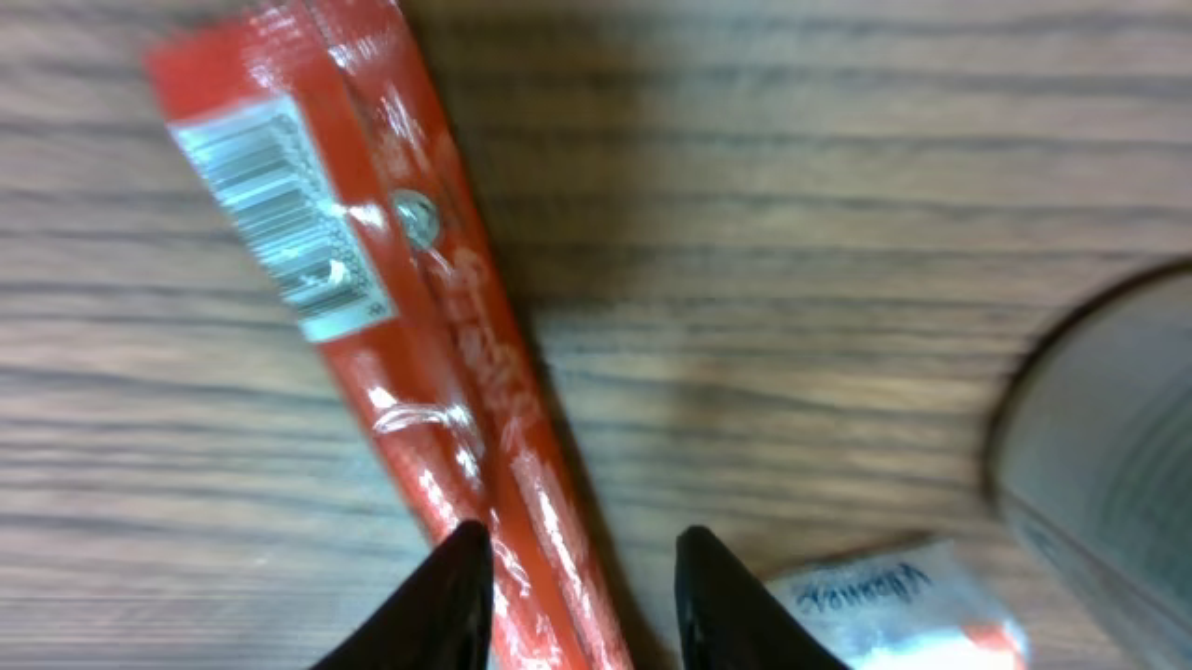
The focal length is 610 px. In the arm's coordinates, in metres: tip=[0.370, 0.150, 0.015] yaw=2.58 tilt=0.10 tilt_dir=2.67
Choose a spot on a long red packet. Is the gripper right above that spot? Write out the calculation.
Long red packet: at (295, 92)
Where the gripper would land: (583, 503)
Gap right in the picture ≈ -0.037 m
Gap up in the picture ≈ 0.068 m
Picture right, in the arm's axes = (cos(yaw), sin(yaw)) = (cos(2.58), sin(2.58)) = (-0.846, 0.533)
Picture up, in the arm's axes = (-sin(yaw), cos(yaw)) = (-0.533, -0.846)
Move = gap right * picture right + gap up * picture up = -0.037 * (-0.846, 0.533) + 0.068 * (-0.533, -0.846) = (-0.005, -0.077) m
New position = tip + move = (0.370, 0.150) + (-0.005, -0.077) = (0.365, 0.073) m
Length of the move = sqrt((-0.005)^2 + (-0.077)^2) = 0.077 m
Lined up (within 0.02 m)? 0.077 >= 0.02, so no
